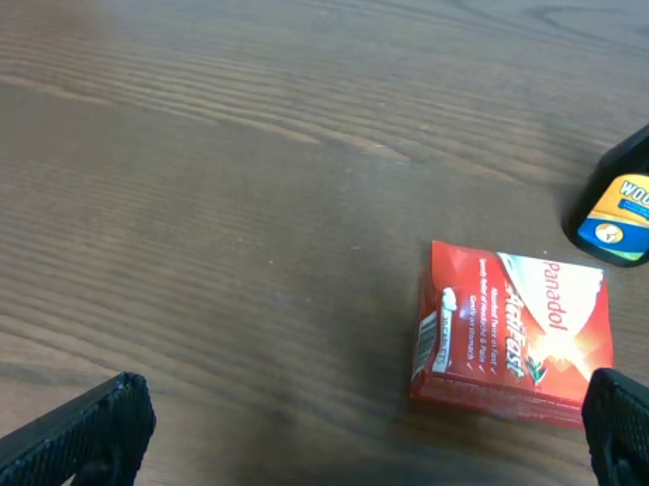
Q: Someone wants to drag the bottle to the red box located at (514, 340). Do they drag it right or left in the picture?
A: left
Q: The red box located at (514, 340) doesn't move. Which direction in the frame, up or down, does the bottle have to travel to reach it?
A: down
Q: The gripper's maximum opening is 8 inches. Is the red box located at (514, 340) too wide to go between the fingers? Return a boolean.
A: false
